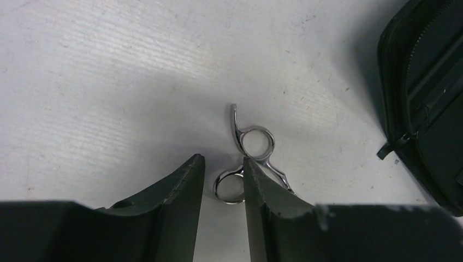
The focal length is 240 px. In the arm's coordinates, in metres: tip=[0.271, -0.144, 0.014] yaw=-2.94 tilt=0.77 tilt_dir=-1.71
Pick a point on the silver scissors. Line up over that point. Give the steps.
Silver scissors: pixel (240, 132)
Going straight down, the gripper lands at: (219, 157)
Gap right in the image ≈ 0.014 m
Gap up in the image ≈ 0.017 m
Image right, in the arm's axes = (cos(yaw), sin(yaw)) = (cos(-2.94), sin(-2.94)) = (-0.980, -0.200)
Image up, in the arm's axes = (-sin(yaw), cos(yaw)) = (0.200, -0.980)
Move = gap right × image right + gap up × image up = 0.014 × (-0.980, -0.200) + 0.017 × (0.200, -0.980) = (-0.010, -0.019) m
Target = tip + move = (0.271, -0.144) + (-0.010, -0.019) = (0.261, -0.163) m
Distance to move = √((-0.010)² + (-0.019)²) = 0.021 m
Lined up to begin with (within 0.02 m)? 0.021 ≥ 0.02, so no
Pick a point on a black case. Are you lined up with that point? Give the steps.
Black case: pixel (428, 152)
Going straight down, the gripper lands at: (219, 157)
Gap right in the image ≈ 0.181 m
Gap up in the image ≈ -0.006 m (as if seen from straight overhead; perspective puts the point's pixel above the landing spot)
Image right, in the arm's axes = (cos(yaw), sin(yaw)) = (cos(-2.94), sin(-2.94)) = (-0.980, -0.200)
Image up, in the arm's axes = (-sin(yaw), cos(yaw)) = (0.200, -0.980)
Move = gap right × image right + gap up × image up = 0.181 × (-0.980, -0.200) + (-0.006) × (0.200, -0.980) = (-0.179, -0.030) m
Target = tip + move = (0.271, -0.144) + (-0.179, -0.030) = (0.092, -0.174) m
Distance to move = √((-0.179)² + (-0.030)²) = 0.181 m
Lined up (within 0.02 m)? 0.181 ≥ 0.02, so no
